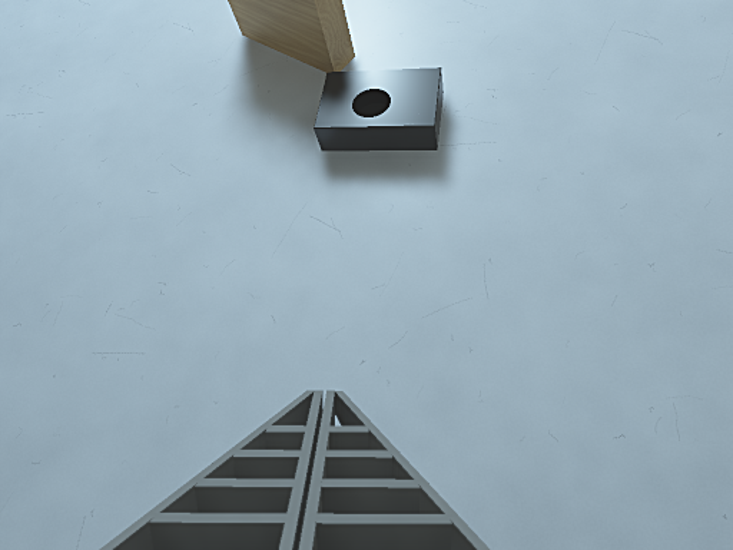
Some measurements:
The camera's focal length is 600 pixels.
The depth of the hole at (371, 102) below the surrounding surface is 1.0 cm.
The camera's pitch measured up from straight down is 31°.
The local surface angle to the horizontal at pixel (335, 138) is 90°.
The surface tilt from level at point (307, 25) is 90°.
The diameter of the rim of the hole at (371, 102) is 2.0 cm.
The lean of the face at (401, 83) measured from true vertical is 90°.
